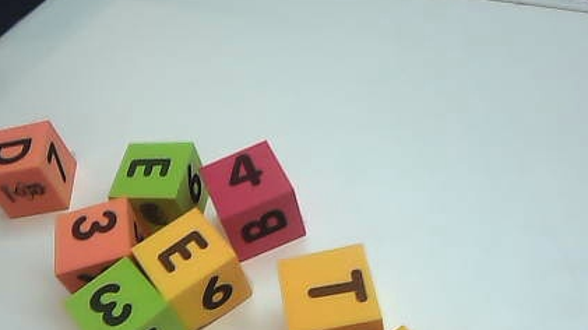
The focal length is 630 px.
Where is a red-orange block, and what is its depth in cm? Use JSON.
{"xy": [28, 167], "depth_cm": 47.0}
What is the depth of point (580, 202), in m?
0.398
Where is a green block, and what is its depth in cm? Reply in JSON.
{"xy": [130, 326], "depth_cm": 36.6}
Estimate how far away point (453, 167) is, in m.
0.438
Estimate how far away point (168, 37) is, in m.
0.612
